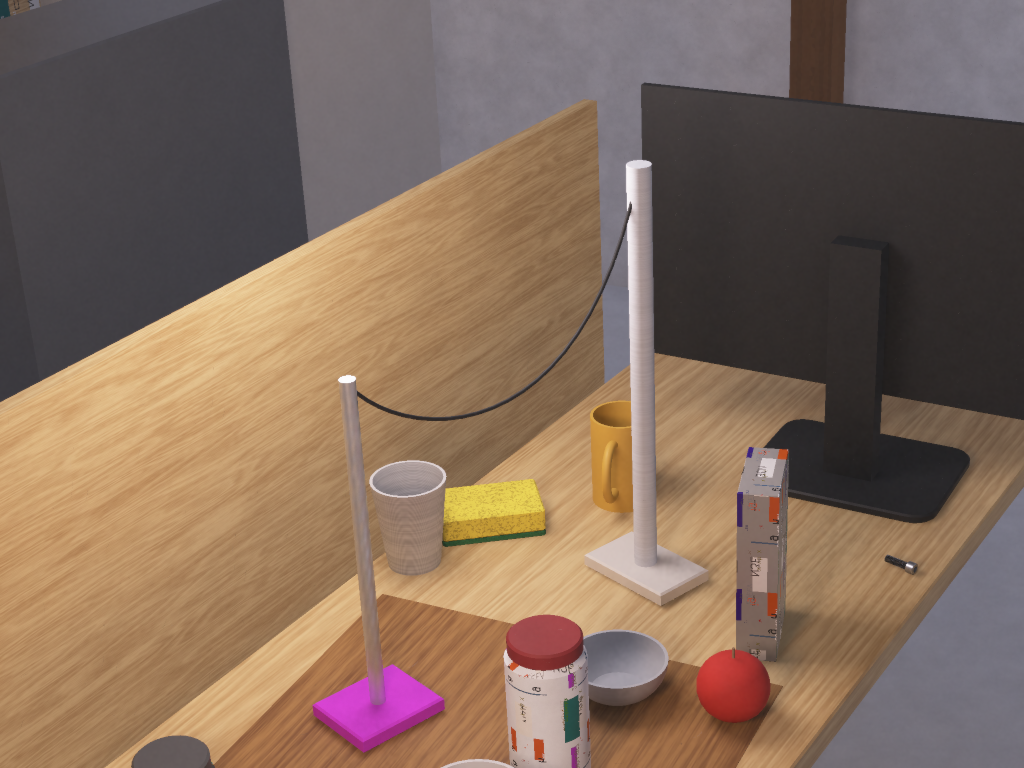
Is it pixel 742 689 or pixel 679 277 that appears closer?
pixel 742 689

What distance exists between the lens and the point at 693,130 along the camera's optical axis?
190.0 cm

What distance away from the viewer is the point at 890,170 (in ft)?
5.928

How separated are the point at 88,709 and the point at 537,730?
1.787 ft

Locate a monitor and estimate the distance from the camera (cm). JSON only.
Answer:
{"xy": [843, 272], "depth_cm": 185.0}

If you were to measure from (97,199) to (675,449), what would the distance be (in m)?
1.130

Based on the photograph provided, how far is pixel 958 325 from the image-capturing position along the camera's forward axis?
1838mm

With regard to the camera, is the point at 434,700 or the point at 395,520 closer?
the point at 434,700

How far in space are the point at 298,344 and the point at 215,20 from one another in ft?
3.660

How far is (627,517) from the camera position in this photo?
1909mm

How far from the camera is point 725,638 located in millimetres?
1692

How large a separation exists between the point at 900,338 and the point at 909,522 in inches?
7.66

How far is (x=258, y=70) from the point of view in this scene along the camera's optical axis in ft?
9.781

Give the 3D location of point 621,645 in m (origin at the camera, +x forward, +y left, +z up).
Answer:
(1.648, -0.102, -0.243)

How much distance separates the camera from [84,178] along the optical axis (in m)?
2.694

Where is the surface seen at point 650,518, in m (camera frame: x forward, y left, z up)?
(1.762, -0.138, -0.134)

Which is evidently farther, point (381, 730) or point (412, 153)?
point (412, 153)

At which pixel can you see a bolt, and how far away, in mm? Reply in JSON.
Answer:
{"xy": [905, 565], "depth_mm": 1780}

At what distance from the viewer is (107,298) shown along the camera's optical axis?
2.787 metres
